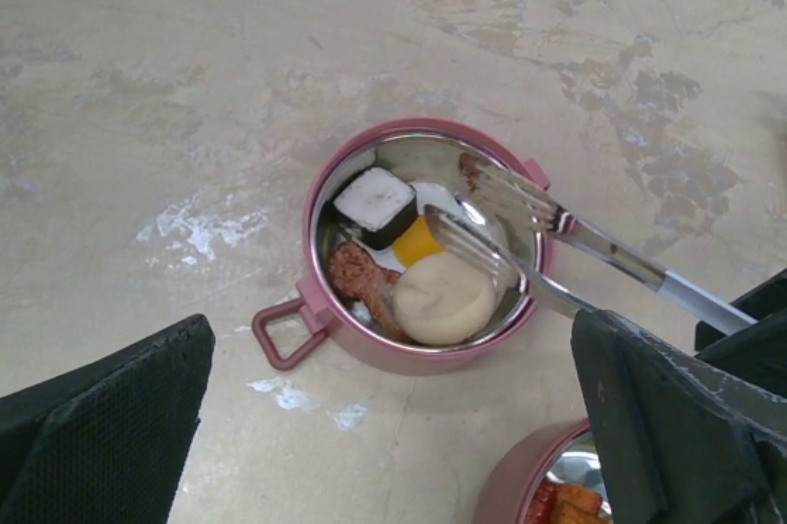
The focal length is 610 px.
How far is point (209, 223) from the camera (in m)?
0.385
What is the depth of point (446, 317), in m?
0.324
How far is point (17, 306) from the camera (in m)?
0.345
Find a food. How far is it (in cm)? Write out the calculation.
Location: (445, 296)
Opposite edges: (401, 275), (480, 327)
Size in pixels = sqrt((480 - 401)**2 + (327 - 275)**2) = 95 px
Physical size ~ 5.4 cm
Depth = focal length * physical size / size in pixels = 610 * 5.4 / 95 = 34.7 cm
